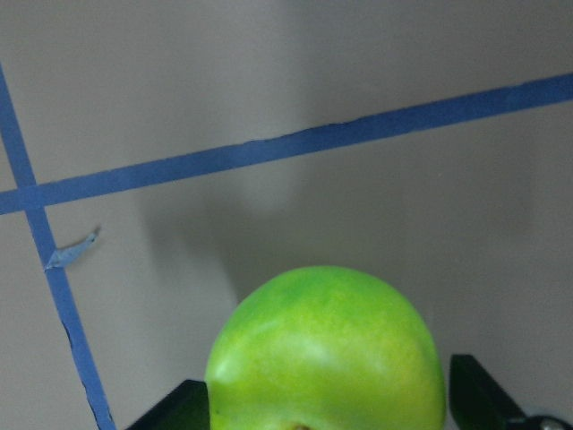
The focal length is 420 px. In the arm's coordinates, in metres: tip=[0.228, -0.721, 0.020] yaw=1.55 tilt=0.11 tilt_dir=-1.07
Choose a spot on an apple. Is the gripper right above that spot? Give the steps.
Apple: at (325, 349)
Spot straight below the gripper: (321, 365)
Offset right in the picture ≈ 0.003 m
Offset up in the picture ≈ 0.017 m
Picture right, in the arm's axes = (cos(yaw), sin(yaw)) = (cos(1.55), sin(1.55)) = (0.021, 1.000)
Picture up, in the arm's axes = (-sin(yaw), cos(yaw)) = (-1.000, 0.021)
Move = offset right × picture right + offset up × picture up = 0.003 × (0.021, 1.000) + 0.017 × (-1.000, 0.021) = (-0.017, 0.003) m
Target = tip + move = (0.228, -0.721) + (-0.017, 0.003) = (0.211, -0.718) m
Length of the move = √((-0.017)² + 0.003²) = 0.017 m
Lined up (within 0.02 m)? 0.017 < 0.02, so yes
